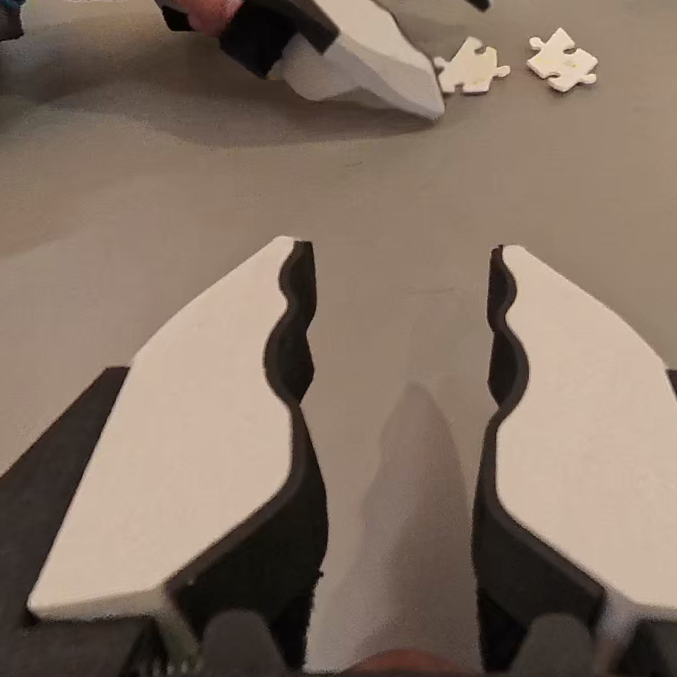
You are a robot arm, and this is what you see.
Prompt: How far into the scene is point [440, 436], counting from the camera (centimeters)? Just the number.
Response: 18.3

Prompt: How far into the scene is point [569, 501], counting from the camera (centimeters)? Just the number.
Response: 7.1

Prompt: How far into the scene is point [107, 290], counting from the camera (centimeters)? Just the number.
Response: 23.8

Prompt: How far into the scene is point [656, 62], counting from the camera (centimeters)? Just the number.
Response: 24.7

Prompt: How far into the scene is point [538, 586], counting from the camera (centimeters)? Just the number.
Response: 6.9

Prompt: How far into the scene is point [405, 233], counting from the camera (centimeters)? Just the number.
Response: 22.5

